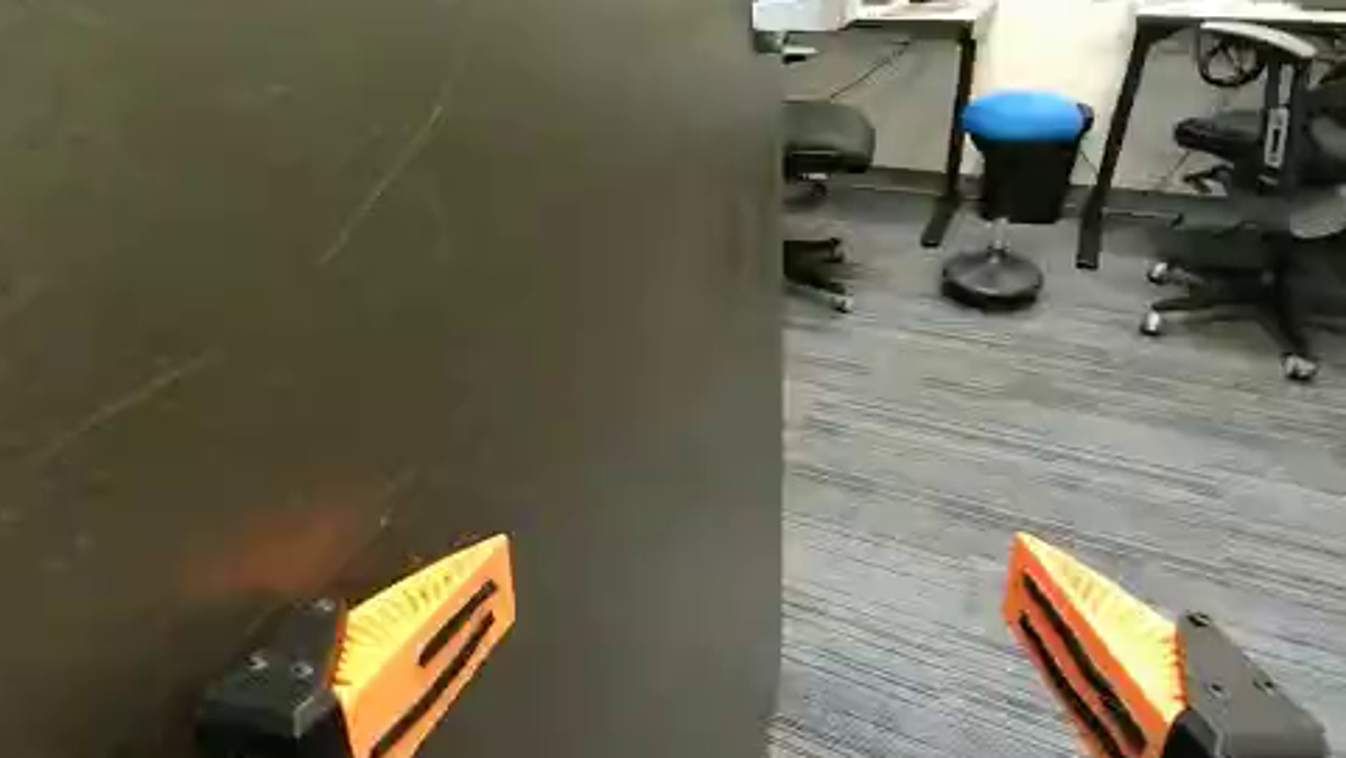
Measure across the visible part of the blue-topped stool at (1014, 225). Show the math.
Actual size ≈ 60.4 cm
Edge pixels: (1004, 307), (1031, 91)
Size in the image = √((1031 − 1004)² + (307 − 91)²) = 218 px
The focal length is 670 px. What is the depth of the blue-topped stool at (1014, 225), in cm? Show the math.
Depth = focal length × actual size ÷ size in the image = 670 × 60.4 ÷ 218 = 185.6 cm
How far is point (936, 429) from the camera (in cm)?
164.2
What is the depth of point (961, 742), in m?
1.031
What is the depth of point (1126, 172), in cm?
260.9
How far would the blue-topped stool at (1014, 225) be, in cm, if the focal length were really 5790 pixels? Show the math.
Depth = focal length × actual size ÷ size in the image = 5790 × 60.4 ÷ 218 = 1604.2 cm
